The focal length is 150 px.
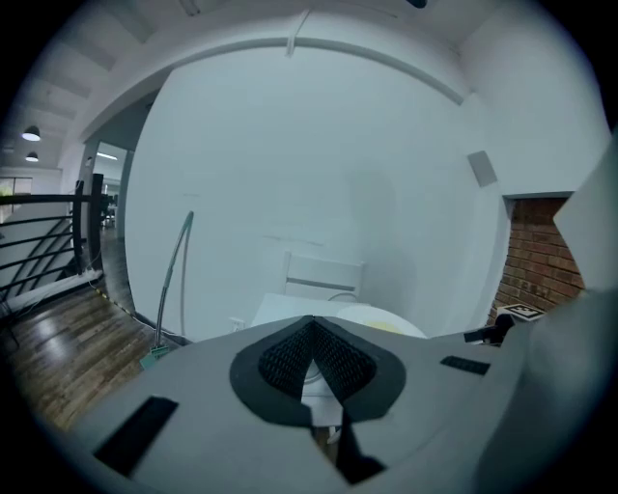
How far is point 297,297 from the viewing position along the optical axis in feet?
1.84

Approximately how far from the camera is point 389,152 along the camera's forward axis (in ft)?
1.86

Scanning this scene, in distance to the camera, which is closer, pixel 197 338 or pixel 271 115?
pixel 271 115

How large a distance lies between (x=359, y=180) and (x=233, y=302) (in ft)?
2.74

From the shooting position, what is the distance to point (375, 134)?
1.816 ft

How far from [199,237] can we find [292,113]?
28.98 inches

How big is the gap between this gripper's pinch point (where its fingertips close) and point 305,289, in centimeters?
53.4

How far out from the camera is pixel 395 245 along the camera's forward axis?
63.3 centimetres

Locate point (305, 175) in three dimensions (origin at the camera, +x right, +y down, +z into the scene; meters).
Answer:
(-0.022, -0.300, 0.583)

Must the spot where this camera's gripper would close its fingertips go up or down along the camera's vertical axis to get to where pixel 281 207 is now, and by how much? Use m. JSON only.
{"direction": "up", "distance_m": 0.214}

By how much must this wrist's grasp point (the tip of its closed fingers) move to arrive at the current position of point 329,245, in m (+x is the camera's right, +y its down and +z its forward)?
(0.074, -0.053, 0.517)

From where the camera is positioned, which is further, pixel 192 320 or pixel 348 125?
pixel 192 320

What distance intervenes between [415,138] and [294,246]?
0.83 meters

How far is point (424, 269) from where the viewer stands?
2.157ft

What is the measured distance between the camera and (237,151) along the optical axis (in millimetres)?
557

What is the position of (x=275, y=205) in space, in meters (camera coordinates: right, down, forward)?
(-0.150, -0.173, 0.600)

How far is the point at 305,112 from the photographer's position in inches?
20.97

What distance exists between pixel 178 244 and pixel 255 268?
441 millimetres

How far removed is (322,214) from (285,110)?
53.1 cm

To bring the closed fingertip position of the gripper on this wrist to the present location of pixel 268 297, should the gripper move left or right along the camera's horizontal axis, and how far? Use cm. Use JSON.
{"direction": "left", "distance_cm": 16.7}

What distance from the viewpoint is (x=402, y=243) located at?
0.63 m

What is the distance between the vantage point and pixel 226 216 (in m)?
0.60

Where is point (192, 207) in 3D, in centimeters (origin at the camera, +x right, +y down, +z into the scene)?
(-57.6, -18.4, 58.7)

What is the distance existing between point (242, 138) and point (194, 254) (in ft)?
1.99
